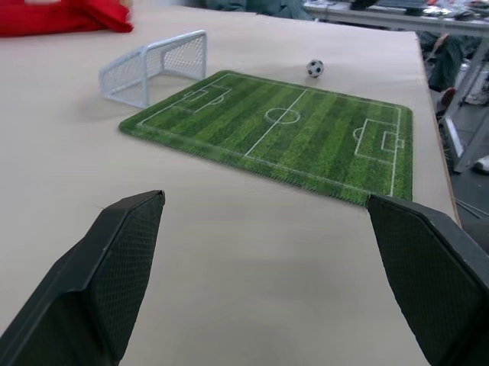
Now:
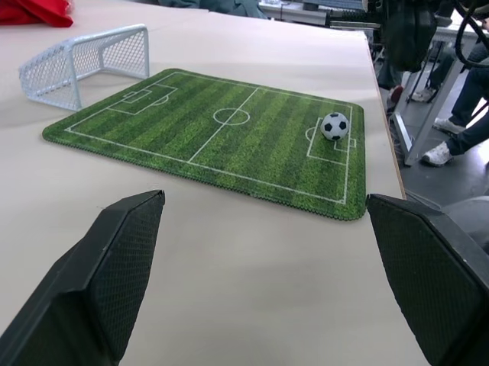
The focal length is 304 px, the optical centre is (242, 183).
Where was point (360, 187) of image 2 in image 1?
[407, 185]
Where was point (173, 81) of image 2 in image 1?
[227, 83]
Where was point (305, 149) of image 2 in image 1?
[353, 148]
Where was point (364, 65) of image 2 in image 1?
[413, 66]
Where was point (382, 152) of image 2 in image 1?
[430, 153]
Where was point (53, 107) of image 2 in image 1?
[125, 105]
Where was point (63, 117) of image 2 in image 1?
[134, 113]
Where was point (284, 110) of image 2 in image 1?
[332, 111]
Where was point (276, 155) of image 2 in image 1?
[325, 152]
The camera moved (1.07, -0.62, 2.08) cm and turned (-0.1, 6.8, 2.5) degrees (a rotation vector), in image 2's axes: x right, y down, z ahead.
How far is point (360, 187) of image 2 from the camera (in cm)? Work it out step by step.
Same point in image 1: (407, 185)
Lens distortion: small
With the camera's turn undone = (407, 185) rotated by (0.1, -6.8, -2.5) degrees = (363, 178)
Disparity in y = 178 - 187 = -9 px, too small to triangulate
Estimated depth ≈ 19.7 cm
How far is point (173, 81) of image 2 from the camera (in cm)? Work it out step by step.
Same point in image 1: (227, 83)
Lens distortion: small
With the camera's turn undone = (227, 83) rotated by (0.1, -6.8, -2.5) degrees = (186, 83)
Disparity in x = 186 - 173 = 13 px
Pixels from centre = 186 - 242 = -56 px
Depth = (focal length · move right - pixels from centre · move ahead) / disparity = (304 · 1.07 - (-56) · 2.08) / 13 = (325.28 - (-116.48)) / 13 = 441.76 / 13 = 34.0 cm
